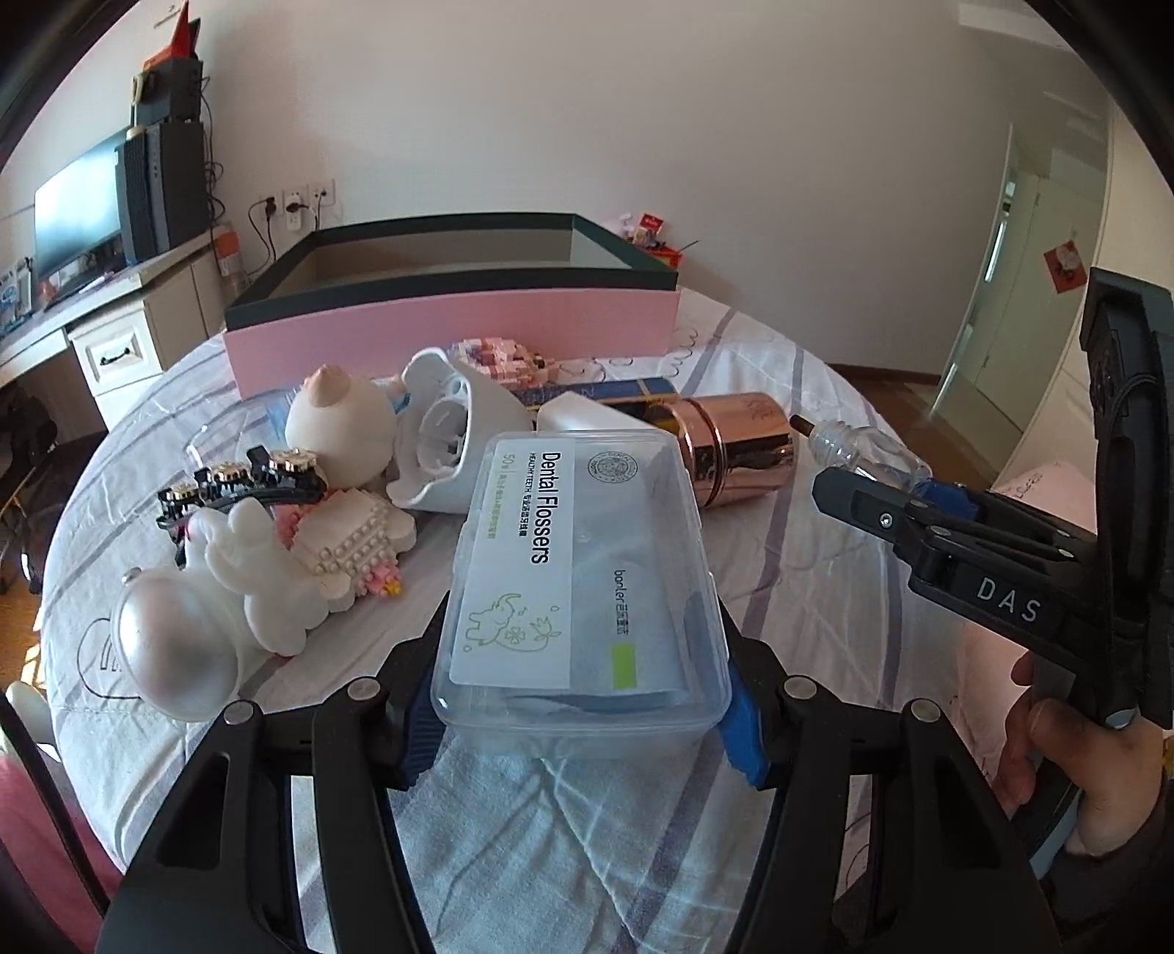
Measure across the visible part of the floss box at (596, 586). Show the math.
Actual size ≈ 6.0 cm
Edge pixels: (449, 603), (709, 574)
Size in pixels = √((709 − 449)² + (603 − 574)²) = 262 px
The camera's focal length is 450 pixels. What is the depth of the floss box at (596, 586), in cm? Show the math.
Depth = focal length × actual size / size in pixels = 450 × 6.0 / 262 = 10.3 cm
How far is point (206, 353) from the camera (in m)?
0.26
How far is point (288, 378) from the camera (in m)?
0.22
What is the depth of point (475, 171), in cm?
110.8
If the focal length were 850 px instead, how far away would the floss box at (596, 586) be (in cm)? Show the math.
Depth = focal length × actual size / size in pixels = 850 × 6.0 / 262 = 19.5 cm
